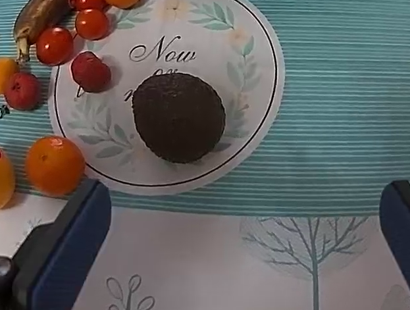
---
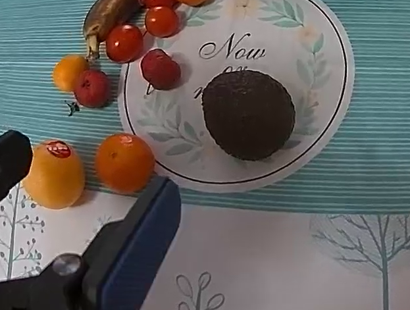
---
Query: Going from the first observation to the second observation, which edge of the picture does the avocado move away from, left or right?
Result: Left.
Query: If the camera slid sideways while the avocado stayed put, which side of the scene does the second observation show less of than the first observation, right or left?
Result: Right.
